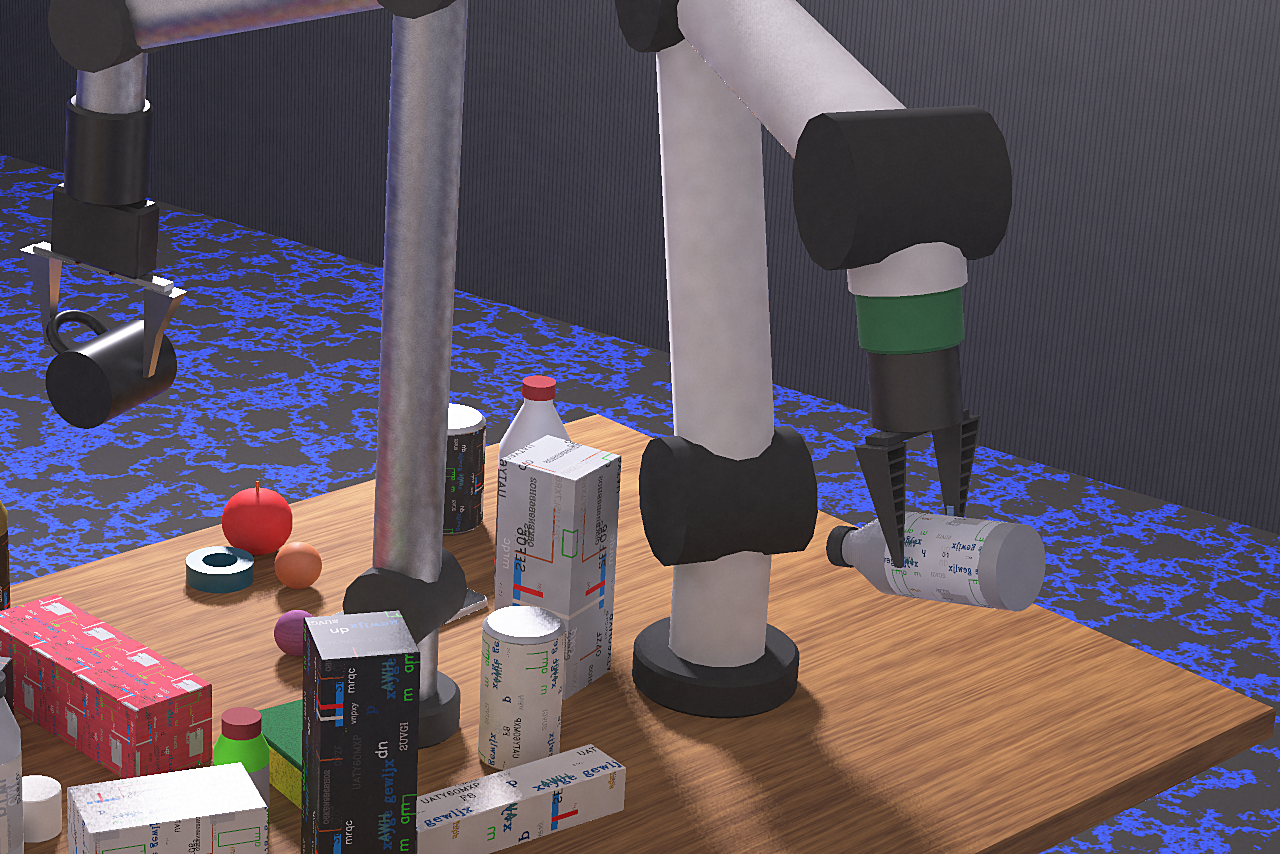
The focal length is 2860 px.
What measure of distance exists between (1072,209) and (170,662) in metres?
2.90

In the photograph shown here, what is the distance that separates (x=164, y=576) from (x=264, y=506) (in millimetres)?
111

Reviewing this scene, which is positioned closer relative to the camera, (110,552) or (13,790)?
(13,790)

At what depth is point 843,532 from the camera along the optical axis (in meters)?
2.09

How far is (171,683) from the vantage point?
2.25 meters

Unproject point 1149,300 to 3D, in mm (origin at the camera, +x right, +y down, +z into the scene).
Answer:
(867, -215, 4857)

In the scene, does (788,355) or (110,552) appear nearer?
(110,552)

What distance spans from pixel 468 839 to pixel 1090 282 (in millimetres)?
2966

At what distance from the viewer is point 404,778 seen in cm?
204.2

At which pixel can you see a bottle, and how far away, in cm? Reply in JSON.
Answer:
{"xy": [948, 560], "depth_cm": 200.0}

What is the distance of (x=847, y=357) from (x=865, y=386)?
6.3 centimetres

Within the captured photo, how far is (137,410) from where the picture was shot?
5.09 m

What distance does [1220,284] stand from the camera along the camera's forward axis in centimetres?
477.0

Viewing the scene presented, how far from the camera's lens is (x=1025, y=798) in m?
2.29

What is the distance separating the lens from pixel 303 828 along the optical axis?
6.902 ft

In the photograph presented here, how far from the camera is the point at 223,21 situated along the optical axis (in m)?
2.19

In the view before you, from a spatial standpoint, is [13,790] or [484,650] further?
[484,650]

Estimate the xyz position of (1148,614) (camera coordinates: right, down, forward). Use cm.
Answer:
(80.2, 29.6, 450.2)
